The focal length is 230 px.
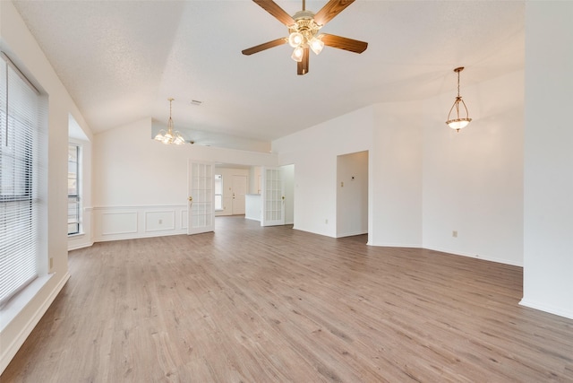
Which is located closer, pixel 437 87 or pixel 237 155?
pixel 437 87

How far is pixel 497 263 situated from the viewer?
387 centimetres

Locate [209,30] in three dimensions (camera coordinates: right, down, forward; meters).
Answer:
(-0.89, -1.86, 2.70)

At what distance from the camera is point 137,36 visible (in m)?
2.51

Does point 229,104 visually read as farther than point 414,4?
Yes

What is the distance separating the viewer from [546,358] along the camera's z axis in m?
1.67

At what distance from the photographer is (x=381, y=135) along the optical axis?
16.5 feet

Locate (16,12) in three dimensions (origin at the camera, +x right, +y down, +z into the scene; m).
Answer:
(-1.98, -1.31, 1.71)

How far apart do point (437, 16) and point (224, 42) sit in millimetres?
2424

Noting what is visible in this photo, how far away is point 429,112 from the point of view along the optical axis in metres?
4.79

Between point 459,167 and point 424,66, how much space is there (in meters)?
2.03

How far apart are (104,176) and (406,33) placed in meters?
6.44

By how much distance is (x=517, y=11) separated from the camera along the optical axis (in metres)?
2.43

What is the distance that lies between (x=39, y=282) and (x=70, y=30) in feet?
7.77

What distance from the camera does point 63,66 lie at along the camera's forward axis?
8.45 ft

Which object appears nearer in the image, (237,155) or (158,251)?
(158,251)

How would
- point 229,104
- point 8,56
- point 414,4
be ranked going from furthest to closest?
point 229,104
point 414,4
point 8,56

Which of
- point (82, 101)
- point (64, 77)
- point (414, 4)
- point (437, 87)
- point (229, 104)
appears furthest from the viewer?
point (229, 104)

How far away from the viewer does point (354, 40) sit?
7.04ft

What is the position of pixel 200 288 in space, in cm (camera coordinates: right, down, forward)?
(-106, 119, 288)

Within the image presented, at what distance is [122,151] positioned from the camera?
5641 millimetres

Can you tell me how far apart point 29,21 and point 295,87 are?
3251mm

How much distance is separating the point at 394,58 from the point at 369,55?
1.31ft
